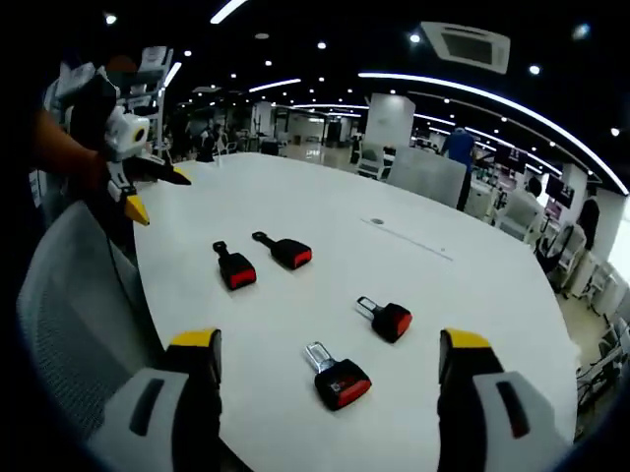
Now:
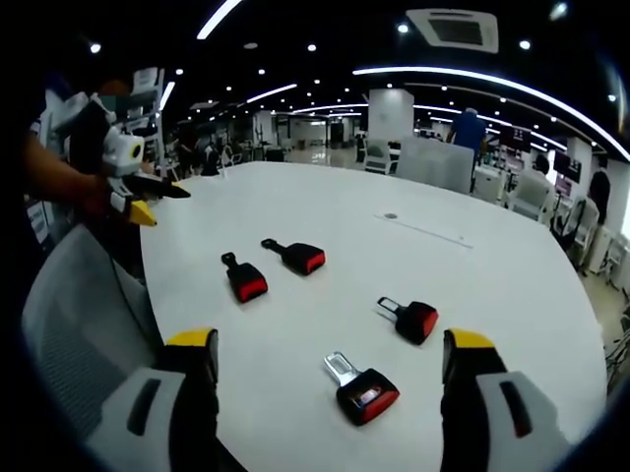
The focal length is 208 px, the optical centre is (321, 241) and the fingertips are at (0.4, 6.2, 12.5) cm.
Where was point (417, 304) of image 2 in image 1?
[393, 306]
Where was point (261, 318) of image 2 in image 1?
[249, 306]
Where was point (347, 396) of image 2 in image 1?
[325, 383]
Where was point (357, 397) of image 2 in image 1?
[334, 384]
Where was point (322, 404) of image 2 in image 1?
[301, 389]
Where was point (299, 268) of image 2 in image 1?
[287, 263]
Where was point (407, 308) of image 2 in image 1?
[383, 308]
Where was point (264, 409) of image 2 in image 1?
[248, 395]
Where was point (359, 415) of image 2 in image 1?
[335, 401]
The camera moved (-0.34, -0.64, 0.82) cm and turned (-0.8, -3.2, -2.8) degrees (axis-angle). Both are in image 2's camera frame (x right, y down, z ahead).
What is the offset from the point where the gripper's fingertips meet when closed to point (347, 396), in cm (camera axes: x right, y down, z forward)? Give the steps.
Match in image 1: (325, 383)
Lens distortion: too large to triangulate
Depth by eye ≈ 15.1 cm
Right of the camera ≈ 2.4 cm
Down from the camera ≈ 14.4 cm
Offset = (right, down, depth) - fingertips = (2.4, 14.4, 15.1) - (0.4, 6.2, 12.5) = (2.0, 8.2, 2.6) cm
Is that point where the fingertips would close? no
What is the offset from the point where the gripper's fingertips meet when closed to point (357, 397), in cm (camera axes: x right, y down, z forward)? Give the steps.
Match in image 1: (334, 384)
Lens distortion: too large to triangulate
Depth by eye ≈ 14.8 cm
Right of the camera ≈ 3.2 cm
Down from the camera ≈ 14.3 cm
Offset = (right, down, depth) - fingertips = (3.2, 14.3, 14.8) - (0.4, 6.2, 12.5) = (2.8, 8.1, 2.3) cm
Is that point where the fingertips would close? no
